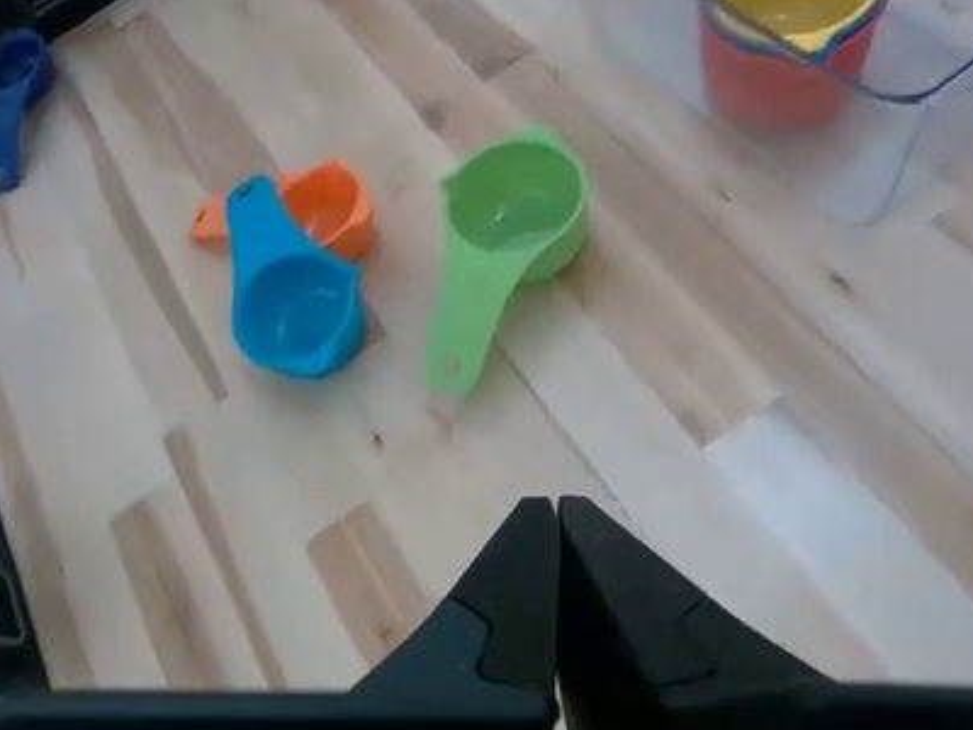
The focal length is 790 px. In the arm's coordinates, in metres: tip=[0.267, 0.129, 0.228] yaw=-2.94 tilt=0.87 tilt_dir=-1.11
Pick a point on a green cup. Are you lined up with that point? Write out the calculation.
Green cup: pixel (516, 191)
Where the gripper would land if it went straight down: (676, 707)
Error right in the image: about -0.055 m
Error up in the image: about 0.256 m
Image right, in the arm's axes = (cos(yaw), sin(yaw)) = (cos(-2.94), sin(-2.94)) = (-0.980, -0.200)
Image up, in the arm's axes = (-sin(yaw), cos(yaw)) = (0.200, -0.980)
Move = error right * image right + error up * image up = -0.055 * (-0.980, -0.200) + 0.256 * (0.200, -0.980) = (0.105, -0.240) m
Goal = tip + move = (0.267, 0.129) + (0.105, -0.240) = (0.372, -0.111) m
Distance to move = sqrt(0.105^2 + (-0.240)^2) = 0.262 m
Lined up (within 0.02 m)? 0.262 >= 0.02, so no
